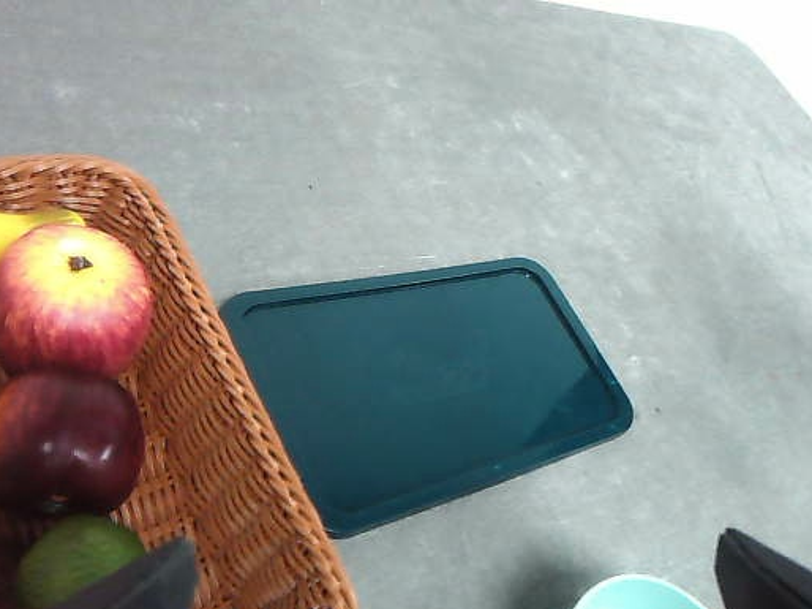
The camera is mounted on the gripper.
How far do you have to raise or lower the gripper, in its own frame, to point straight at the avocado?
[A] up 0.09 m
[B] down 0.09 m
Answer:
B
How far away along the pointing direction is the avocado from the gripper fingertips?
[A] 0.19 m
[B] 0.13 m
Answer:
B
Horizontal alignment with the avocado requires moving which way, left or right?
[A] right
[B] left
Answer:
B
